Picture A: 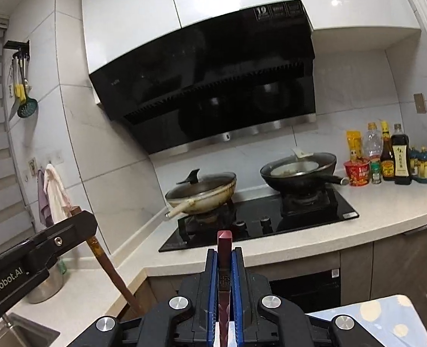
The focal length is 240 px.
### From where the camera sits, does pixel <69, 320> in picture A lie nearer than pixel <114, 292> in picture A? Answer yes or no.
yes

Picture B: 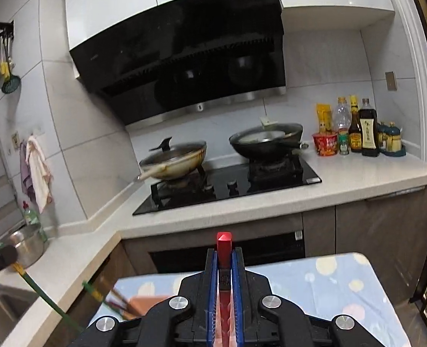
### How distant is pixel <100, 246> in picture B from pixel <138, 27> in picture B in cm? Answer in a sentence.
The straight-line distance between pixel <138, 27> in picture B and pixel <100, 246> in picture B is 84.0 cm.

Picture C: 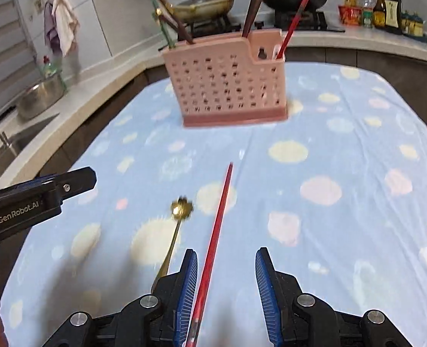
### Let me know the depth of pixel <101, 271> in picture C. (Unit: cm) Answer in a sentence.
Measured from the camera, pixel <101, 271> in picture C is 23.1 cm away.

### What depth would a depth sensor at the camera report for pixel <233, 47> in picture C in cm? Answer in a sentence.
Judging by eye, pixel <233, 47> in picture C is 30.2 cm from the camera.

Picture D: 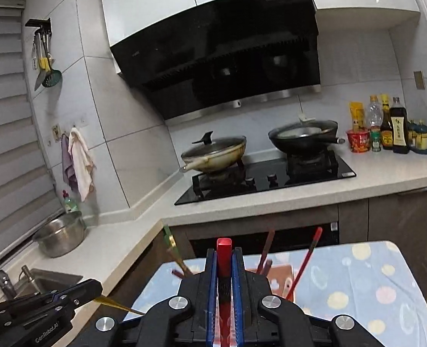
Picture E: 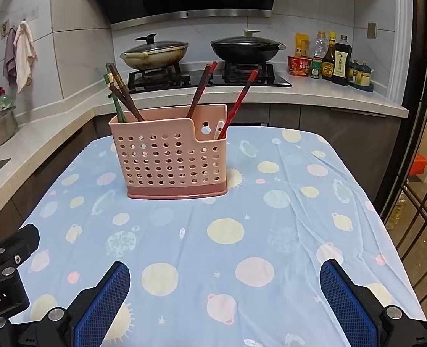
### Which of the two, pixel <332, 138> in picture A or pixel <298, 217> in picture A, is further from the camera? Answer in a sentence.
From the camera's viewpoint, the farther of pixel <332, 138> in picture A and pixel <298, 217> in picture A is pixel <332, 138> in picture A.

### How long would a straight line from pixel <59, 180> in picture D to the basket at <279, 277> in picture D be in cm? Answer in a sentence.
distance from pixel <59, 180> in picture D to the basket at <279, 277> in picture D is roughly 114.6 cm

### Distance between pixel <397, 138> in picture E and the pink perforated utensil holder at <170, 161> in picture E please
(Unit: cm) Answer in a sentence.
Pixel <397, 138> in picture E and the pink perforated utensil holder at <170, 161> in picture E sit about 103.9 cm from each other.

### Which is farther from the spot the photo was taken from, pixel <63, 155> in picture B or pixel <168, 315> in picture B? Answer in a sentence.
Of the pair pixel <63, 155> in picture B and pixel <168, 315> in picture B, the one farther out is pixel <63, 155> in picture B.

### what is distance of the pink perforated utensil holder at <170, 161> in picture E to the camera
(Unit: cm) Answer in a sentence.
The estimated depth of the pink perforated utensil holder at <170, 161> in picture E from the camera is 37.5 cm.

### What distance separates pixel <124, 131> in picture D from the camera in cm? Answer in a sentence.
The range from the camera to pixel <124, 131> in picture D is 101.8 cm.

